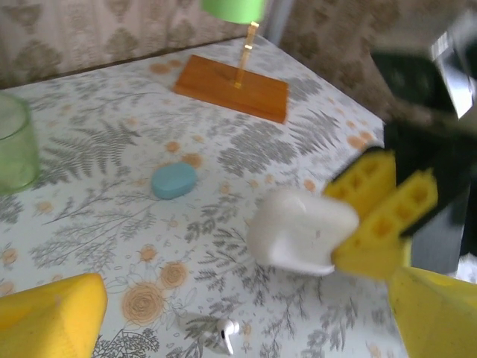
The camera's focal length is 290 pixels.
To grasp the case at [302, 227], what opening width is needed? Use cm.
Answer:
4.7 centimetres
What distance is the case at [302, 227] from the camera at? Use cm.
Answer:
14.1 centimetres
